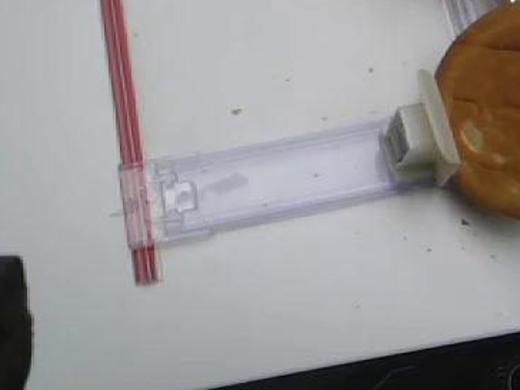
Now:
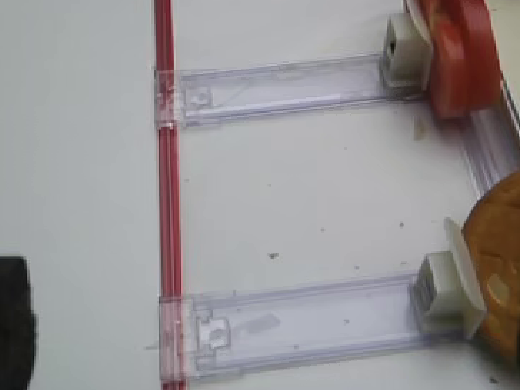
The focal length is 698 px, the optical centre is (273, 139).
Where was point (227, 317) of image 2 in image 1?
[193, 180]
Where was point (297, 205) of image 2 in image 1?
[259, 55]
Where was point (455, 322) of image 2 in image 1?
[427, 170]
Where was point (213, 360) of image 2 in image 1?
[181, 224]
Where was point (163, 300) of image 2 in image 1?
[124, 167]
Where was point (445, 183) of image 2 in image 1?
[416, 21]
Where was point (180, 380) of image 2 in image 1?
[149, 245]
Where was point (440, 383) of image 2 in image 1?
[412, 230]
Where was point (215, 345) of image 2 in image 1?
[181, 208]
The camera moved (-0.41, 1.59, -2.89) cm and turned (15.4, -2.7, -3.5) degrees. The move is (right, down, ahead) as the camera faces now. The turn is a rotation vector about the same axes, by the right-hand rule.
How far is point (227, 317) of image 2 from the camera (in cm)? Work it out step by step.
Match in image 1: (193, 180)
Lens distortion: small
Corrected for the turn = (193, 180) rotated by (-15.4, 2.7, 3.5) degrees = (215, 371)
Shift in y = 371 - 317 = 54 px
Pixels from centre = 371 - 139 = 232 px
Depth = (focal length * move down - pixels from centre * move ahead) / shift = (698 * 1.59 - 232 * (-2.89)) / 54 = (1109.82 - (-670.48)) / 54 = 1780.3 / 54 = 33.0 cm
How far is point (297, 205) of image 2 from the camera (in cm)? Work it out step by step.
Match in image 1: (259, 55)
Lens distortion: small
Corrected for the turn = (259, 55) rotated by (-15.4, 2.7, 3.5) degrees = (291, 244)
Shift in y = 244 - 205 = 39 px
Pixels from centre = 244 - 139 = 105 px
Depth = (focal length * move down - pixels from centre * move ahead) / shift = (698 * 1.59 - 105 * (-2.89)) / 39 = (1109.82 - (-303.45)) / 39 = 1413.27 / 39 = 36.2 cm
